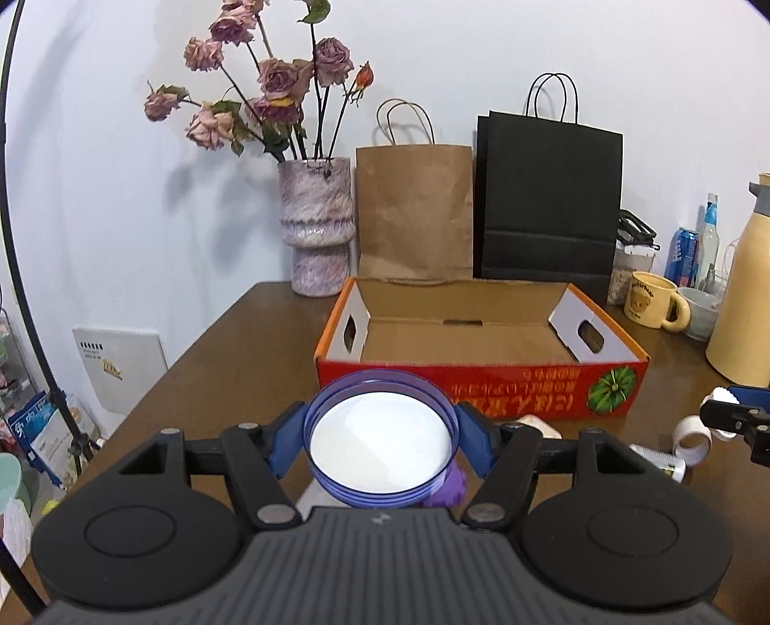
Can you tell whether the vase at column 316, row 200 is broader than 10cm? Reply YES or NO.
YES.
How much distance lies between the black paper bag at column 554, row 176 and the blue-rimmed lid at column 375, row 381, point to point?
About 53.2cm, straight-line.
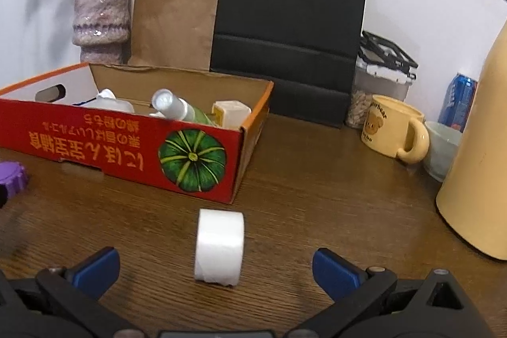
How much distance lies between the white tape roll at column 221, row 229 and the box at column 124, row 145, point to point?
About 14.0cm, straight-line.
